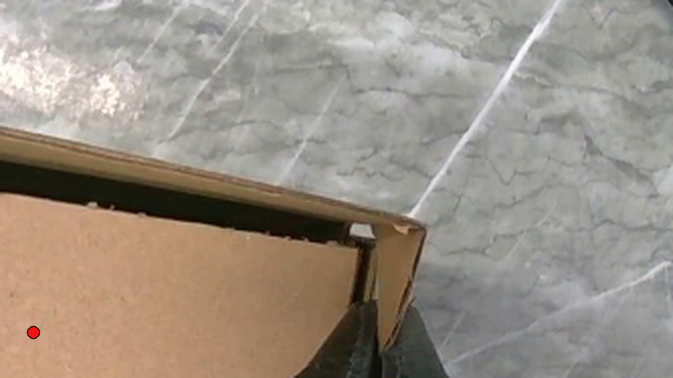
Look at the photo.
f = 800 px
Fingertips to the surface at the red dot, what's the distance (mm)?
Roughly 62 millimeters.
